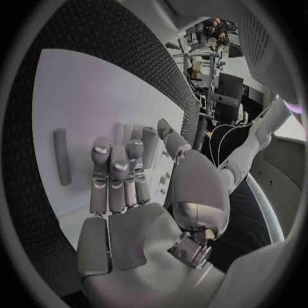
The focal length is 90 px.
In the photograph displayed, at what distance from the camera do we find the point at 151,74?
0.144 meters

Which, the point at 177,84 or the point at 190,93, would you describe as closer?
the point at 177,84

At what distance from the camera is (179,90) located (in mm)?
248

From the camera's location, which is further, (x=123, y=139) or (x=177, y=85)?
(x=177, y=85)

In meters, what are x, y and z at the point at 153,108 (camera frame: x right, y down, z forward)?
(0.003, -0.077, 0.174)

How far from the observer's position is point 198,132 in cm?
128.3

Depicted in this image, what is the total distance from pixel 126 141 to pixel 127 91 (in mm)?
65

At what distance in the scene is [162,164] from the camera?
0.265 meters

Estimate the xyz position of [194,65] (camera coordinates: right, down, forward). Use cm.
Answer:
(56.6, -93.6, 84.4)

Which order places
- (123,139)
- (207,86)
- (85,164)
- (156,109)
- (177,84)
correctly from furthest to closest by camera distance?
(207,86)
(177,84)
(156,109)
(123,139)
(85,164)

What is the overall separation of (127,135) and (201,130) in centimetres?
141.8

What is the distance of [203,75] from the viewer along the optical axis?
189.2 centimetres

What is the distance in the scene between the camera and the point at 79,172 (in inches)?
3.59

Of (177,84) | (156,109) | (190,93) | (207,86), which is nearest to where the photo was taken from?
(156,109)

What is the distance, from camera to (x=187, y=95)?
315 mm

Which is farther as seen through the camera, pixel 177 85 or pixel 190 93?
pixel 190 93

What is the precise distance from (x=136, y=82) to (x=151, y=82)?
1.53 inches

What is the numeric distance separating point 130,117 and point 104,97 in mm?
52

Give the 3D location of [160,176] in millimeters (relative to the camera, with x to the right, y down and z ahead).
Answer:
(28, 63, 280)

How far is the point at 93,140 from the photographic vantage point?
0.099m

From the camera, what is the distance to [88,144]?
0.310ft

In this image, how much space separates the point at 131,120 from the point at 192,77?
4.294ft

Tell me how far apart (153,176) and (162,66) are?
0.753 feet
